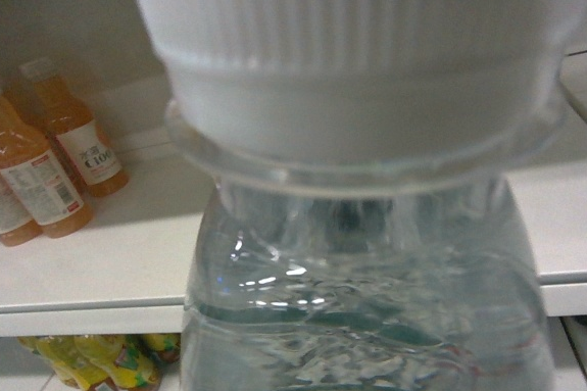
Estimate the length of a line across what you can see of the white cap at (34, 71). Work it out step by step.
True size: about 4.1 cm
Opposite edges: (24, 75), (53, 64)
Size in pixels = sqrt((53 - 24)^2 + (75 - 64)^2) = 31 px
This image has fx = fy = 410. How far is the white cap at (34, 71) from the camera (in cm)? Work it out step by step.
Depth = focal length * true size / size in pixels = 410 * 4.1 / 31 = 54.2 cm
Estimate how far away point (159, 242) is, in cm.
46.2
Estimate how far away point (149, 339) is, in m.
0.661
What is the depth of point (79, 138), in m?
0.570
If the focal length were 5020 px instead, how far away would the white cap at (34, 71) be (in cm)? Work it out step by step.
Depth = focal length * true size / size in pixels = 5020 * 4.1 / 31 = 663.9 cm
